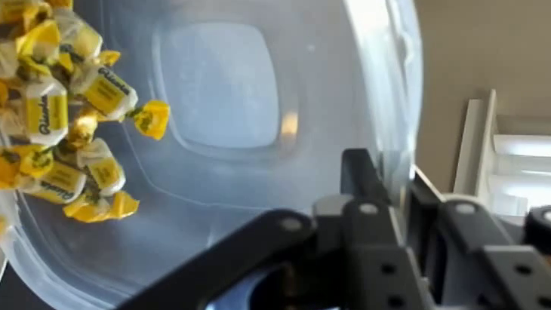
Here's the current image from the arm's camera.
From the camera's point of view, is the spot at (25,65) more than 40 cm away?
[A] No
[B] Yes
A

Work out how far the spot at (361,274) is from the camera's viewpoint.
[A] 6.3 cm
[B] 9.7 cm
B

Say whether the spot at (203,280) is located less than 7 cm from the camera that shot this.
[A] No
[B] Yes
A

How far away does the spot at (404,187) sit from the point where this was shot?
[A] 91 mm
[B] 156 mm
B

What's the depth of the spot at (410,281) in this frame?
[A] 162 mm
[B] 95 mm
B

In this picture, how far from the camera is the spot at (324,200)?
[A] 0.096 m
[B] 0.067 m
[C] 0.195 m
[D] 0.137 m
D

